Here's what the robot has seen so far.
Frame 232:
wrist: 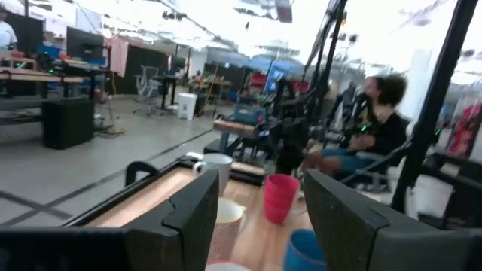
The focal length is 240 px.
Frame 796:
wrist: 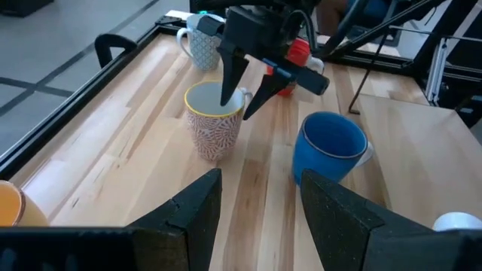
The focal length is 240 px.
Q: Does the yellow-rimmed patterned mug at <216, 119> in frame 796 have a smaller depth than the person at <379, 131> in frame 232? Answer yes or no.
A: yes
